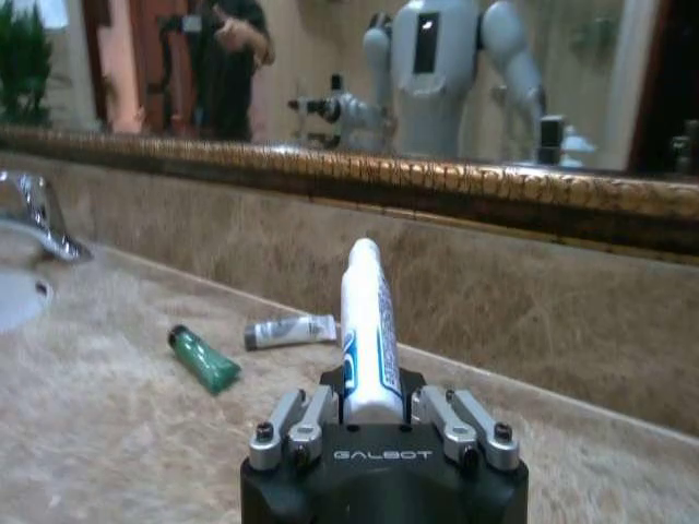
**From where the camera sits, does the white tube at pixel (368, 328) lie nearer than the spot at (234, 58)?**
Yes

